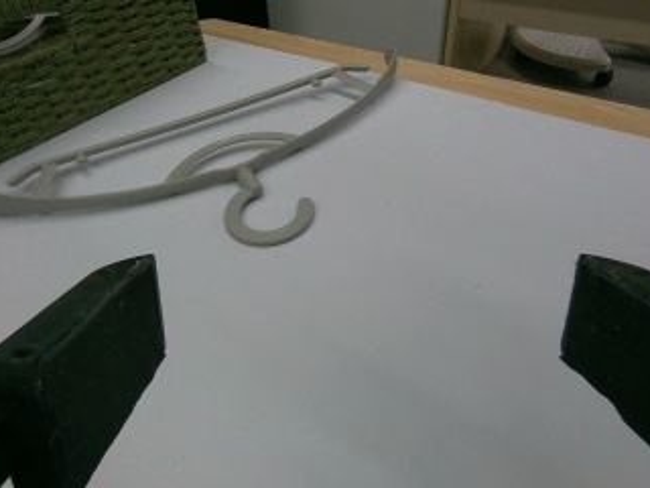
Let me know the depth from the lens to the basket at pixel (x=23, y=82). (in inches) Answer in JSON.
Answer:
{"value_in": 15.2}
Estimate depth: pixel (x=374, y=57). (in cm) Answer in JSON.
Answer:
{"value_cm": 54.7}
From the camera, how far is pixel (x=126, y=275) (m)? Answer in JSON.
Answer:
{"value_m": 0.079}
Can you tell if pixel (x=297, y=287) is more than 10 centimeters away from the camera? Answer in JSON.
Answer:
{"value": true}
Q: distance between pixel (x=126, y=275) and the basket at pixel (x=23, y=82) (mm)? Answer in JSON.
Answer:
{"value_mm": 412}
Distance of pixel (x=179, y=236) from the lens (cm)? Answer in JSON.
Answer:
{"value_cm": 31.0}
